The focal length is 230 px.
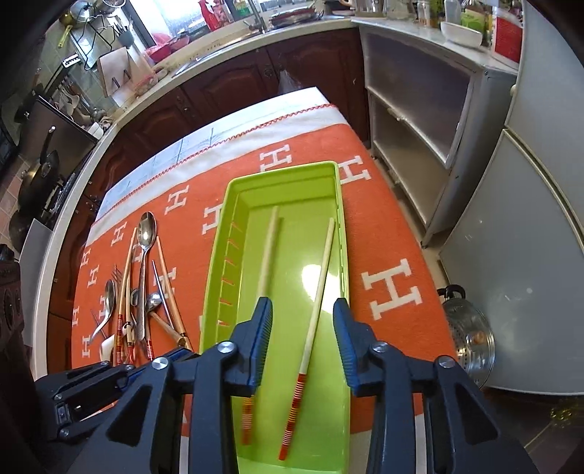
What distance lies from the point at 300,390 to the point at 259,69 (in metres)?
0.98

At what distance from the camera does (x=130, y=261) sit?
28.3cm

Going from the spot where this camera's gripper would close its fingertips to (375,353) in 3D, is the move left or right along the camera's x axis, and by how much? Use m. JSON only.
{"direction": "right", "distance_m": 0.026}

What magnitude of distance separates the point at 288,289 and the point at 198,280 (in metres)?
0.11

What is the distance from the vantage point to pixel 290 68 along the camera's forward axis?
0.69 metres

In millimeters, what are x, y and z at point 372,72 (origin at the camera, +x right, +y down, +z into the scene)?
(282, -702, 652)

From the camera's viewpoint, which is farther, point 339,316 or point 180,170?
point 180,170

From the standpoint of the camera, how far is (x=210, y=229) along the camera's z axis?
0.882ft

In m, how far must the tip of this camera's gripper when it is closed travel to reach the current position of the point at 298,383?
0.09

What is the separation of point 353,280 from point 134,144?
1.12 metres

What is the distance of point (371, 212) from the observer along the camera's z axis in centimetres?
22.4

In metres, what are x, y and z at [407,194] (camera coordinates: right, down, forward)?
(0.446, -0.227, 0.847)

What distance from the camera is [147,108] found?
636mm

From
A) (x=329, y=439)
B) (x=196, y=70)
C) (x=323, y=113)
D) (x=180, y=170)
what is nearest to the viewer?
(x=329, y=439)

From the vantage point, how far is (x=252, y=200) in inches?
9.79

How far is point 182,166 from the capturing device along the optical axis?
0.36m

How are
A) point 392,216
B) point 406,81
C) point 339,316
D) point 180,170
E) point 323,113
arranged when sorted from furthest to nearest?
point 406,81, point 180,170, point 323,113, point 392,216, point 339,316

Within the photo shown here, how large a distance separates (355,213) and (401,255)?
0.07 meters

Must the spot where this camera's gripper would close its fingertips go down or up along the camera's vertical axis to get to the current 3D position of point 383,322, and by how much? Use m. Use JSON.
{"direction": "down", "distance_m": 0.027}

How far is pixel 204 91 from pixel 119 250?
2.431ft

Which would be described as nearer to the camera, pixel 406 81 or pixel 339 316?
pixel 339 316

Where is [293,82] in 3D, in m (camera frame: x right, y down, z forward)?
(-0.034, -0.674, 0.726)

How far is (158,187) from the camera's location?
0.36 meters

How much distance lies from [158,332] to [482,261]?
725 millimetres

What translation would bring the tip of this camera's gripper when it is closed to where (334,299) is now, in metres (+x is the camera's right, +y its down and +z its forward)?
(0.028, 0.008, 0.063)

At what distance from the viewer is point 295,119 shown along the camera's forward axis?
13.33 inches

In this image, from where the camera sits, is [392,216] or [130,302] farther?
[130,302]
